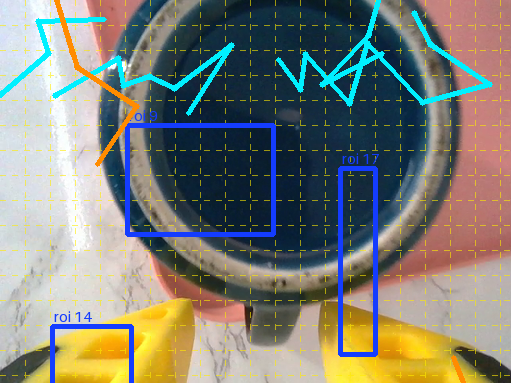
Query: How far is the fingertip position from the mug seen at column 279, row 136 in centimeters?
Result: 5.5 cm.
